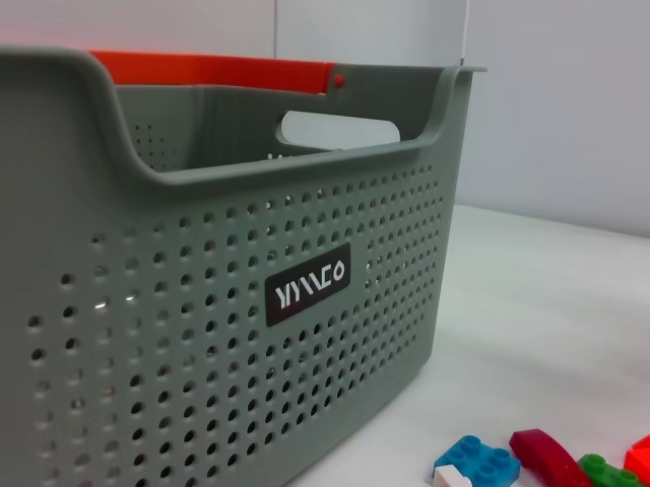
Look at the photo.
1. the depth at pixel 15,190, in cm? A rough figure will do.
16
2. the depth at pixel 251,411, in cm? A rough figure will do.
25
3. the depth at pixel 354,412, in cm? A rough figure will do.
32
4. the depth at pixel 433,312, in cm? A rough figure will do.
39
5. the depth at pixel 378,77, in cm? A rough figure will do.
43
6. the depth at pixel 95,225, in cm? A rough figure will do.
18
